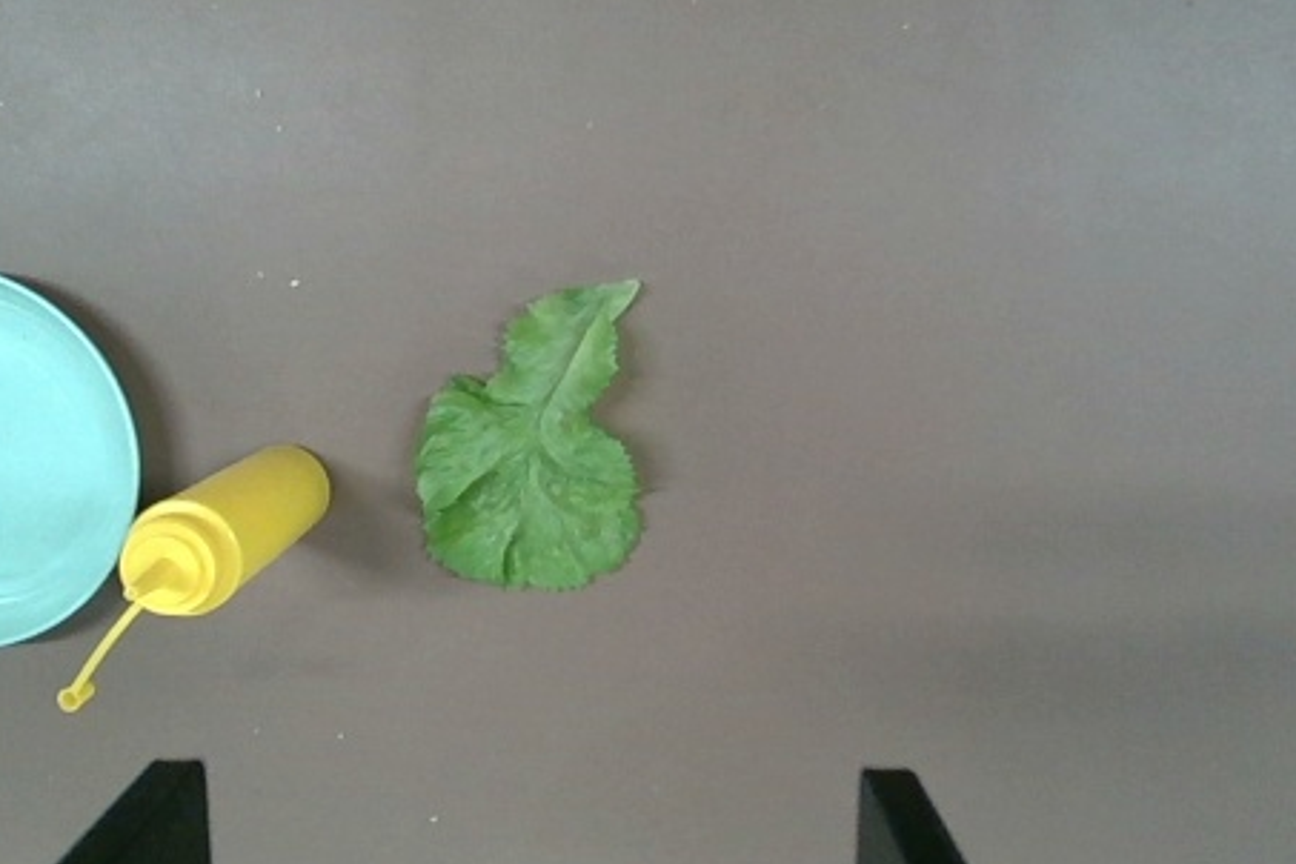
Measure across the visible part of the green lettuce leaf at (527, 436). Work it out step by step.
Actual size ≈ 14.2 cm
Edges: (527, 307), (527, 585)
Apparent size = 585 - 307 = 278 px
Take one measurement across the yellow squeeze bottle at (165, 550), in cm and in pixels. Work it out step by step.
Actual size ≈ 4.5 cm
Edges: (141, 517), (208, 610)
Apparent size = sqrt((208 - 141)^2 + (610 - 517)^2) = 115 px
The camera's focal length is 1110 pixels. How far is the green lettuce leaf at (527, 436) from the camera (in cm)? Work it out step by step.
Distance from the camera = focal length * actual size / apparent size = 1110 * 14.2 / 278 = 56.7 cm
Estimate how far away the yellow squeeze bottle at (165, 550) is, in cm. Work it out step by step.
Distance from the camera = focal length * actual size / apparent size = 1110 * 4.5 / 115 = 43.4 cm
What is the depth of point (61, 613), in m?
0.561
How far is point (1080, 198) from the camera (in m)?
0.541
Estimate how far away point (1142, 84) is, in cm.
53.2
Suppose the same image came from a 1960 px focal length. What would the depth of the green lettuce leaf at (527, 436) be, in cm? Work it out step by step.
Distance from the camera = focal length * actual size / apparent size = 1960 * 14.2 / 278 = 100.1 cm
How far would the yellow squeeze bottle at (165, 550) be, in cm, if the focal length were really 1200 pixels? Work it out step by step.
Distance from the camera = focal length * actual size / apparent size = 1200 * 4.5 / 115 = 47.0 cm
